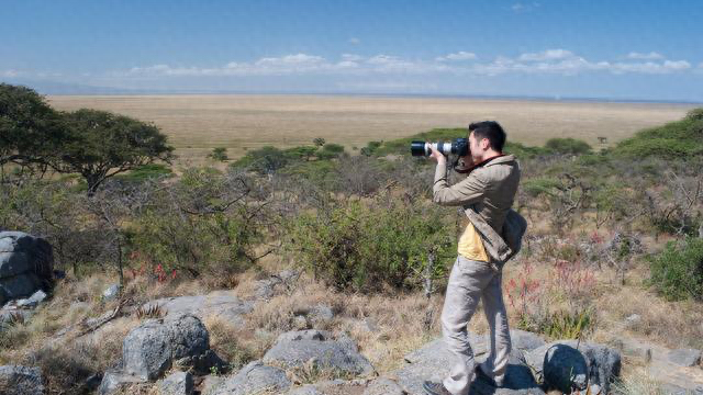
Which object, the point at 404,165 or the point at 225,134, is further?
the point at 225,134

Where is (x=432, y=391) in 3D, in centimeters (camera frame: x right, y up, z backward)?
(50, -121, -351)

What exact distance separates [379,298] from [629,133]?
221 ft

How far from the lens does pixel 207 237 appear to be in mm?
8477

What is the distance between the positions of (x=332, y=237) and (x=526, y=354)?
353 centimetres

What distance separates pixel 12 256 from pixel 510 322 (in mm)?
6234

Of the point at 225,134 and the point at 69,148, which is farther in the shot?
the point at 225,134

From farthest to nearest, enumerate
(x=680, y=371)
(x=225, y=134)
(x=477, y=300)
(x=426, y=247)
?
(x=225, y=134) > (x=426, y=247) > (x=680, y=371) > (x=477, y=300)

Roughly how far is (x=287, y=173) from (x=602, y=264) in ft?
36.0

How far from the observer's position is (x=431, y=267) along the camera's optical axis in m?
6.91

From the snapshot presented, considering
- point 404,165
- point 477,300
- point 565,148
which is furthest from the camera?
point 565,148

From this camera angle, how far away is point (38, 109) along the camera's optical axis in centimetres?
1864

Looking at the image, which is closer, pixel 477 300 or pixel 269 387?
pixel 477 300

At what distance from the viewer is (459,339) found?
11.1 ft

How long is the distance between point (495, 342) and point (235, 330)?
3.11 m

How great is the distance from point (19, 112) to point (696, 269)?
18.5 meters

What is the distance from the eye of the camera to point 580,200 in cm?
1337

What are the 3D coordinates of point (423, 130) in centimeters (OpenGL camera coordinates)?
(898, 843, -7025)

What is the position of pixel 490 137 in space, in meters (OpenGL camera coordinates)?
(0.82, 0.35, -3.32)

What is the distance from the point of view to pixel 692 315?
652 centimetres

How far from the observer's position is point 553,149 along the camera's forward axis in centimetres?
3441

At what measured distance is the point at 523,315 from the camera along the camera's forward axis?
5.67 meters

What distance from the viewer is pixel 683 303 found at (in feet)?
22.9
